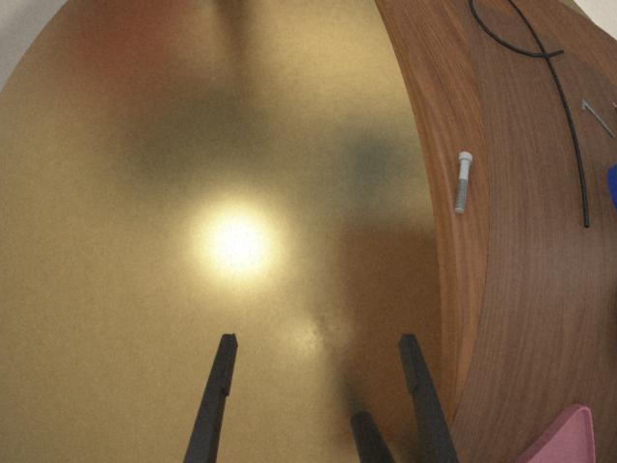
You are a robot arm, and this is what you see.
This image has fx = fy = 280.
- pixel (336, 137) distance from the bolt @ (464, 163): 104.2 centimeters.
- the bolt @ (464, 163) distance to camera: 15.6 centimeters.
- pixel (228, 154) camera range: 113.1 centimeters.
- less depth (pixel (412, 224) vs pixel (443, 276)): Pixel (443, 276).
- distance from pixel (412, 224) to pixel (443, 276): 92.0 centimeters.
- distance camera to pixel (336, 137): 113.4 centimeters.
